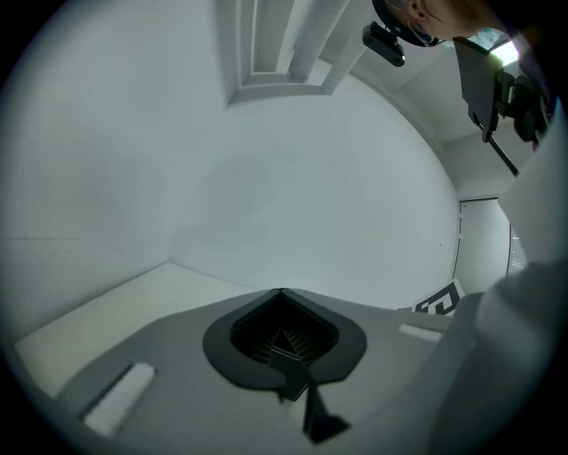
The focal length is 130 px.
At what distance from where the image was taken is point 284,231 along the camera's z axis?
0.594m

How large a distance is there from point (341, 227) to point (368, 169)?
0.419 metres

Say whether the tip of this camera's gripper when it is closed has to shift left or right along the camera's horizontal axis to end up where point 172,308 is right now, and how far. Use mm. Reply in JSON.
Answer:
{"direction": "left", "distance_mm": 308}

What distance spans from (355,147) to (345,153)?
0.103 metres

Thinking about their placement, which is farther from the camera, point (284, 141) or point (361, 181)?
point (361, 181)

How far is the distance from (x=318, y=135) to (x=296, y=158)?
20.4cm

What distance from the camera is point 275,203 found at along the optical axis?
1.917 ft

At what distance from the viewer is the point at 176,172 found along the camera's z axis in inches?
17.66

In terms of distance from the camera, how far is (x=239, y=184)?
0.550 m

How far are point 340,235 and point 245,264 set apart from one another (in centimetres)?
48.0

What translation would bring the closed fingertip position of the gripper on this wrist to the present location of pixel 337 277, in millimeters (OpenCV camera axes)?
(274, 218, 543)

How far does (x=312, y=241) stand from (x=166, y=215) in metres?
0.652

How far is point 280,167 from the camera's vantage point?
1.927 ft

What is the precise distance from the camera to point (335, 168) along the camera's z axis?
647 mm

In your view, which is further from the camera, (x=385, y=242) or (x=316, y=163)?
(x=385, y=242)

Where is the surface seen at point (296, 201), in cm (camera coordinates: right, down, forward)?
(5.9, -11.5, 60.4)

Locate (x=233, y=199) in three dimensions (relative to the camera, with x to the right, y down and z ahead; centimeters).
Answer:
(-21.5, -11.5, 54.7)

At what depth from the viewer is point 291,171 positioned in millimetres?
598

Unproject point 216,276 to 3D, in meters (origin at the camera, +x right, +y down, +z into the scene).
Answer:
(-0.294, 0.222, 0.532)

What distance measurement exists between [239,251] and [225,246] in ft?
0.202

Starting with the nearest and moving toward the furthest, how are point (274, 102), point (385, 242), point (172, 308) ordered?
1. point (172, 308)
2. point (274, 102)
3. point (385, 242)

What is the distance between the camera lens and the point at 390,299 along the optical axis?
2.494 ft

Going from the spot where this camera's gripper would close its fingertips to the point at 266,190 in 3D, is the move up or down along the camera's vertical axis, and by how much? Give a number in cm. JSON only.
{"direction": "up", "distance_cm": 21.1}

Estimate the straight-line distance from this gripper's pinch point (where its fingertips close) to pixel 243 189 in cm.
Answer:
52.6

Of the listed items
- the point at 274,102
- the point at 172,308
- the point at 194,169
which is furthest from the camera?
the point at 274,102

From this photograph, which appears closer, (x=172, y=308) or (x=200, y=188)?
(x=172, y=308)

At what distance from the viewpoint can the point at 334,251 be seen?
64.5 centimetres
